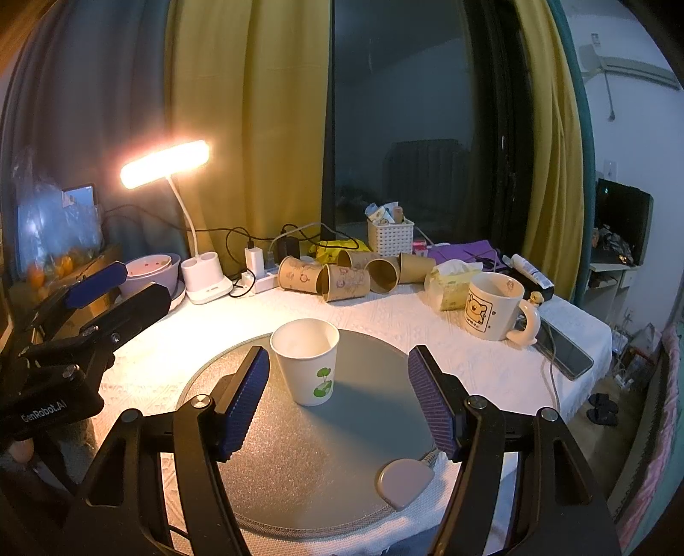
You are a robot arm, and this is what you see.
sensor-to-spot at <401, 123> distance	81.2 cm
sensor-to-spot at <371, 319> distance	45.0 cm
sensor-to-spot at <522, 245> distance	94.0 cm
sensor-to-spot at <471, 164> distance	102.3 cm
sensor-to-spot at <164, 103> distance	34.3 cm
sensor-to-spot at <351, 112> distance	70.8 cm
lens-to-spot at <402, 286> distance	56.5 cm
true distance the spot at <401, 123> to the spot at <522, 245>	72.3 cm
